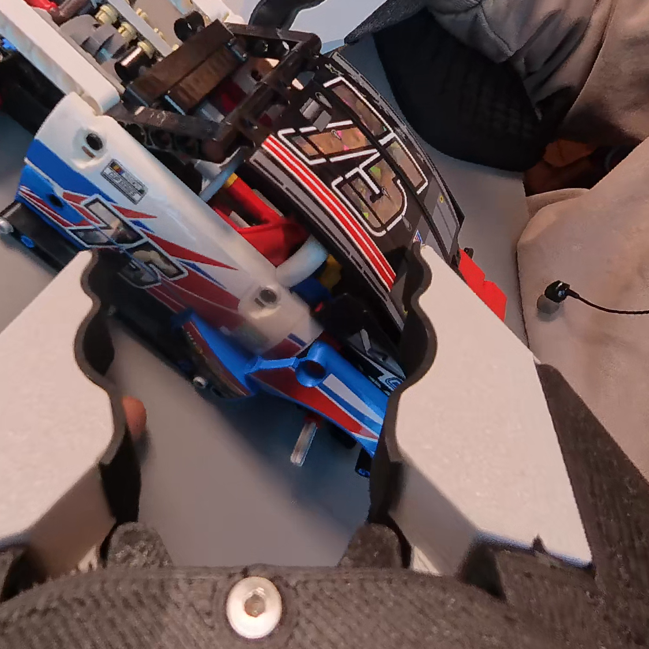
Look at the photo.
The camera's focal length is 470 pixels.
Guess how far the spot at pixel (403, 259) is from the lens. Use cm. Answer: 14.6 centimetres
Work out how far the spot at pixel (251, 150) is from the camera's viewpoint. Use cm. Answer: 11.7 centimetres
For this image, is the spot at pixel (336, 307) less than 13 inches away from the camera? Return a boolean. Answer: True
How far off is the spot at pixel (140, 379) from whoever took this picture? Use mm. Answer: 149 millimetres
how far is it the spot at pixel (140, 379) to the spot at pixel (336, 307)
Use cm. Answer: 7.0 centimetres
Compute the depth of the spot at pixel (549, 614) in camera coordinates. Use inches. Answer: 2.4 inches
